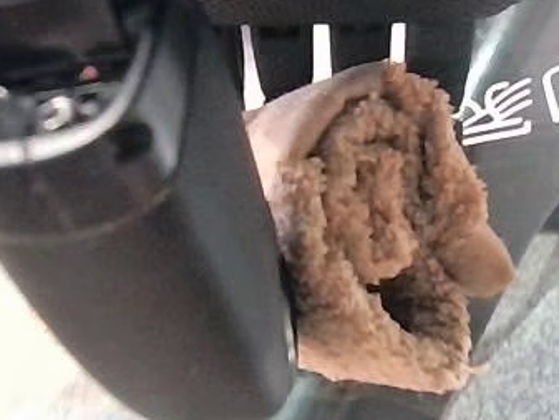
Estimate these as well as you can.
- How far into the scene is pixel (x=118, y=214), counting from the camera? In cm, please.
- 6.5 centimeters
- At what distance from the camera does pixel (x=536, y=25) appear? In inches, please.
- 6.2 inches
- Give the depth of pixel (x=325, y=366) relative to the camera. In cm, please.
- 9.4 centimeters
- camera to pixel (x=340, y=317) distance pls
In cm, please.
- 8.7 centimeters
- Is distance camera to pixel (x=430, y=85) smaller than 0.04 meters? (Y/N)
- N
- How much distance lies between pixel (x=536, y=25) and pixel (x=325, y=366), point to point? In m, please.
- 0.133 meters
